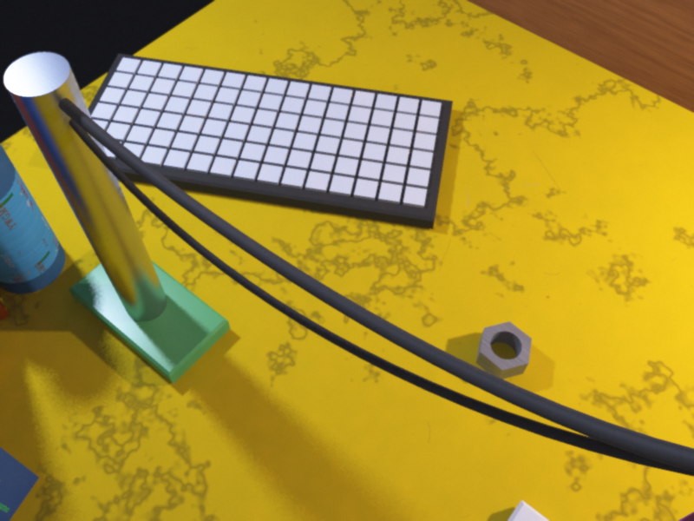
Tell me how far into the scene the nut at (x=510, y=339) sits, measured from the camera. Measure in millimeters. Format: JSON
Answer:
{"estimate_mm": 470}
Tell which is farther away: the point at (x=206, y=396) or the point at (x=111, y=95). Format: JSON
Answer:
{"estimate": "point at (x=111, y=95)"}
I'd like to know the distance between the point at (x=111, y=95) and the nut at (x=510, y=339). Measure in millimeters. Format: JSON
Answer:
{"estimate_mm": 383}
